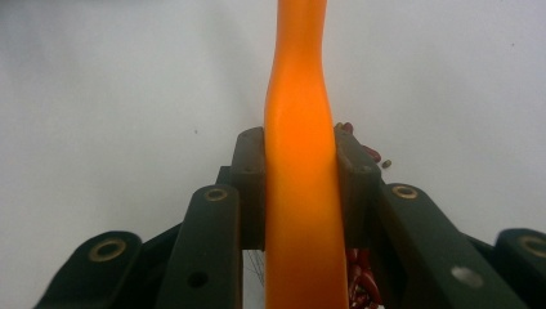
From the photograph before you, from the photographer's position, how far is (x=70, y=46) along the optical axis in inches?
7.63

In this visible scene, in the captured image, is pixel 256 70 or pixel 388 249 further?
pixel 256 70

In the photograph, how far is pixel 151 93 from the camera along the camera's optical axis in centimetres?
17.8

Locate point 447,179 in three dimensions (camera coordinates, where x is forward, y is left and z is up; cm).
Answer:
(15.1, -9.5, -1.4)

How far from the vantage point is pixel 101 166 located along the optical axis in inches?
6.46

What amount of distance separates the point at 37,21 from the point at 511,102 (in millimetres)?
321

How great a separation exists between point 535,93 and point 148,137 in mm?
232

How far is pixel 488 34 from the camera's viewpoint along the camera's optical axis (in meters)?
0.180

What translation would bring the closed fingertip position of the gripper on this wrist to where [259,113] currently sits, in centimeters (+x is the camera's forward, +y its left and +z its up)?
(5.7, 1.7, 3.1)

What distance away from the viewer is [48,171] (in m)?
0.165

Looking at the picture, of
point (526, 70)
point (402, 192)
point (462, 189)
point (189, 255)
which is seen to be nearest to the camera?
point (189, 255)

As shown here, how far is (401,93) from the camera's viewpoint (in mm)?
170

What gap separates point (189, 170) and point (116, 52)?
0.340 feet

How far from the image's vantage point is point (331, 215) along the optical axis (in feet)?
0.259

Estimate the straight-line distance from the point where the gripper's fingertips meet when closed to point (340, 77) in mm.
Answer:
90

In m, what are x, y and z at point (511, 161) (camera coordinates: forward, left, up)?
(0.153, -0.132, -0.004)

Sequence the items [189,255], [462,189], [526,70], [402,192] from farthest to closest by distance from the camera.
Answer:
1. [526,70]
2. [462,189]
3. [402,192]
4. [189,255]

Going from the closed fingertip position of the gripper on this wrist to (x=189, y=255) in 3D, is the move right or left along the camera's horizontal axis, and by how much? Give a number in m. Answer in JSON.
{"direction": "left", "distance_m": 0.025}

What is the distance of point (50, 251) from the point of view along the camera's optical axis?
15.0 cm

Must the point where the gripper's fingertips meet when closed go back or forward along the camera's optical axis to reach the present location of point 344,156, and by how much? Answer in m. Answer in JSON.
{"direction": "back", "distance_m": 0.028}

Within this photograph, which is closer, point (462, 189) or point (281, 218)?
point (281, 218)

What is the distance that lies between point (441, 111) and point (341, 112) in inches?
2.29

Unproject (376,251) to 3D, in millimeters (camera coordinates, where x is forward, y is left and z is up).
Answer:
(75, -28, -26)

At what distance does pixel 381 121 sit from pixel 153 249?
14.1cm

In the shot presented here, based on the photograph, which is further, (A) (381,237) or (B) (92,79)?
(B) (92,79)

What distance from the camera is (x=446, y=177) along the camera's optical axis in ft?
0.498

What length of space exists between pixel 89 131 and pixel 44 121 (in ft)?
0.106
